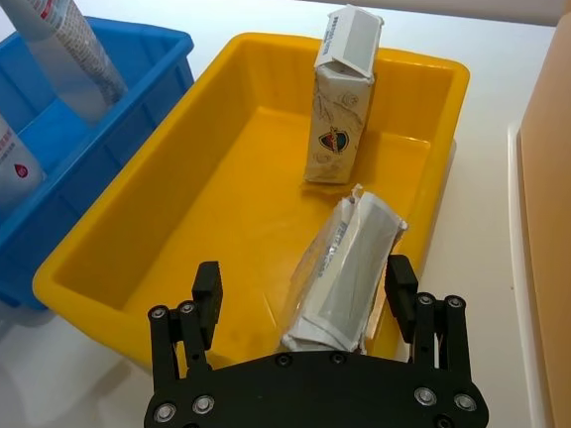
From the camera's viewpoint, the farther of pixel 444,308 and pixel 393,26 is pixel 393,26.
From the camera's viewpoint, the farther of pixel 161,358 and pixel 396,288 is pixel 396,288.
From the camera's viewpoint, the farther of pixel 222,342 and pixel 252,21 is pixel 252,21.
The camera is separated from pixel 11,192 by 0.275 m.
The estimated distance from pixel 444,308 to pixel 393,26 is 0.358 m.
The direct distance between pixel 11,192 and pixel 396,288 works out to 0.270 m.
